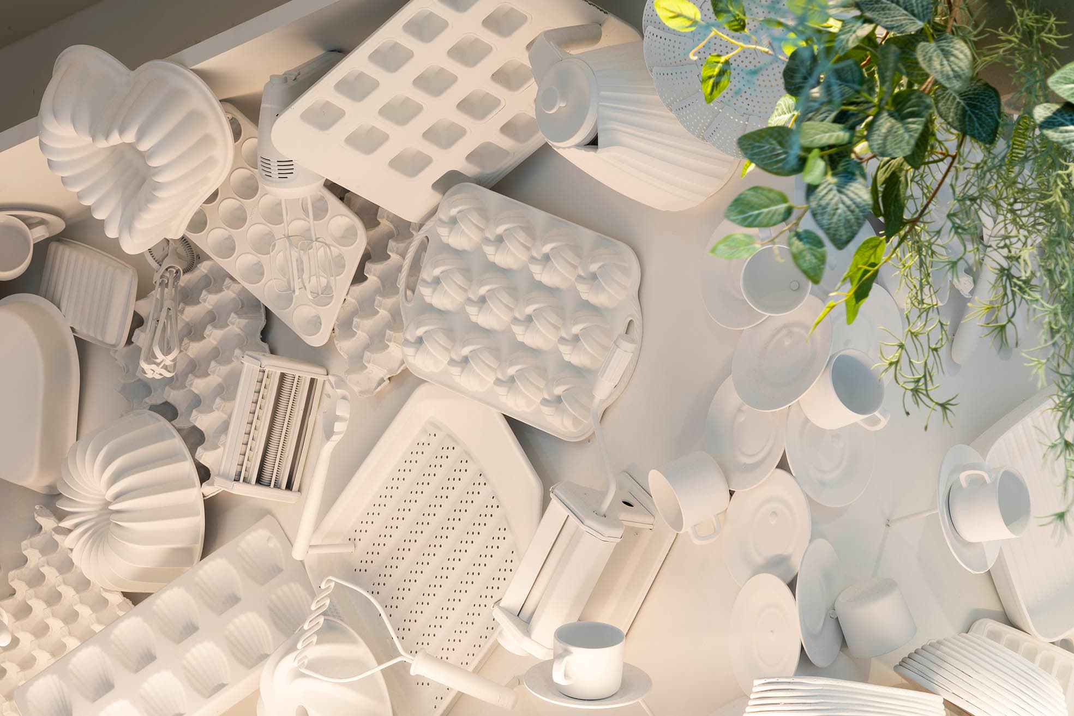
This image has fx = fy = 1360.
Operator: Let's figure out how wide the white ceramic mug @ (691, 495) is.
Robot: 0.3ft
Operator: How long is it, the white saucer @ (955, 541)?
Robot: 0.4ft
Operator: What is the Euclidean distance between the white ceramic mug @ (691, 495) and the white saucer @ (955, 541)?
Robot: 1.0ft
